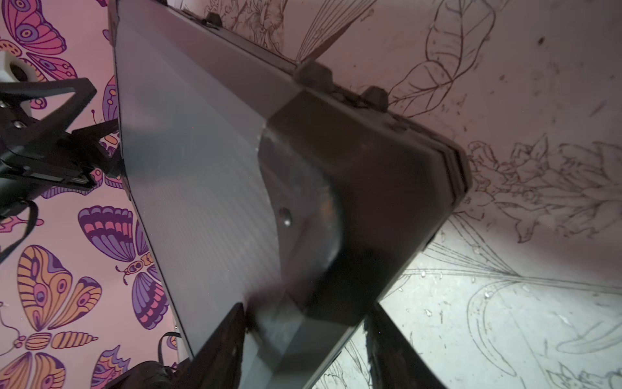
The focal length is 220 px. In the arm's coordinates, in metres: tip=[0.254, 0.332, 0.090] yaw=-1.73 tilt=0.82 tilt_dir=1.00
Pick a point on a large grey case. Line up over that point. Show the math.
Large grey case: at (201, 168)
Where the gripper would land: (306, 315)
Gap right in the picture ≈ -0.054 m
Gap up in the picture ≈ 0.057 m
Picture right, in the arm's axes = (cos(yaw), sin(yaw)) = (cos(-1.73), sin(-1.73)) = (-0.159, -0.987)
Picture up, in the arm's axes = (-sin(yaw), cos(yaw)) = (0.987, -0.159)
Move = gap right × picture right + gap up × picture up = -0.054 × (-0.159, -0.987) + 0.057 × (0.987, -0.159) = (0.065, 0.044) m
Target = tip + move = (0.254, 0.332) + (0.065, 0.044) = (0.319, 0.376) m
Distance to move = √(0.065² + 0.044²) = 0.078 m
Lined up before moving (within 0.02 m)? 0.078 ≥ 0.02, so no
